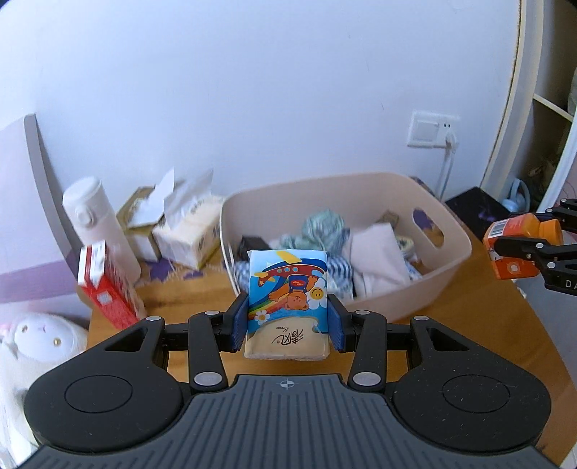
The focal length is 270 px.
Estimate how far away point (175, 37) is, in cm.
31.9
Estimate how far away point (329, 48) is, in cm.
40.4
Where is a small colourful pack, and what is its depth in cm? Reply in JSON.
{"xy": [287, 289], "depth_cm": 13.3}
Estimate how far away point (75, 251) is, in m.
0.440
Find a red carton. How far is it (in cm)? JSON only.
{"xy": [107, 285], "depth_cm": 24.0}
